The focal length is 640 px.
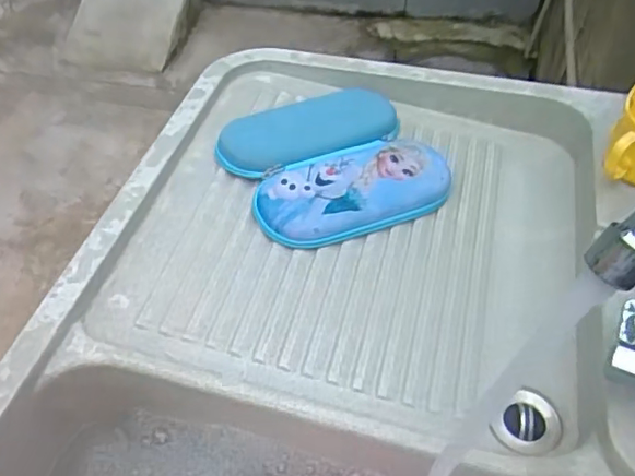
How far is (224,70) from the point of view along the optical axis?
802 mm

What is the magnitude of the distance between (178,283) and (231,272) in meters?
0.051

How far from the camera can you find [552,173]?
74.7 centimetres

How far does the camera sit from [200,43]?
2.037 metres

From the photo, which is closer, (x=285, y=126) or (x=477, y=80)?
(x=285, y=126)

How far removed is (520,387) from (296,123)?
0.362m

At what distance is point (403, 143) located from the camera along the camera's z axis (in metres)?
0.732

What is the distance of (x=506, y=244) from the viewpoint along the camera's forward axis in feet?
2.283

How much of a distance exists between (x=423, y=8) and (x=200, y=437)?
200.0 centimetres

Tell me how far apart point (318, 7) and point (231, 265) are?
186.9cm

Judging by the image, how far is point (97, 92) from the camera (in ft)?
6.548

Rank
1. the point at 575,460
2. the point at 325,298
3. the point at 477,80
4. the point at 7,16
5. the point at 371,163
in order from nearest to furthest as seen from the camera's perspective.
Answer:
the point at 575,460, the point at 325,298, the point at 371,163, the point at 477,80, the point at 7,16

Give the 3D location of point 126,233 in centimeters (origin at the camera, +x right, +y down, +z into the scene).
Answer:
(-18.8, -0.5, 62.1)

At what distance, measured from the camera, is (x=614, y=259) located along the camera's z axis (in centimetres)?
26.6

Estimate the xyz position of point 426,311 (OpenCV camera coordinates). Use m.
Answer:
(0.106, 0.072, 0.622)

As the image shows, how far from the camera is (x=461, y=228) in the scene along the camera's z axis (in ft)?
2.269

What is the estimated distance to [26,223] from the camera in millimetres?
1629

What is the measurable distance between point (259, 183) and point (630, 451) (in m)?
0.417

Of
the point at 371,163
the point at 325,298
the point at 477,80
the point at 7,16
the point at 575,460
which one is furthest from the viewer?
the point at 7,16

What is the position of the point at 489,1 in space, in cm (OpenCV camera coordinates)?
(58.2, -80.4, 218.4)

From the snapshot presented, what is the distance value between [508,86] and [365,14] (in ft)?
5.206

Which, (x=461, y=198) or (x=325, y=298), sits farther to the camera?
(x=461, y=198)

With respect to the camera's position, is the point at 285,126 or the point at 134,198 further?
the point at 285,126
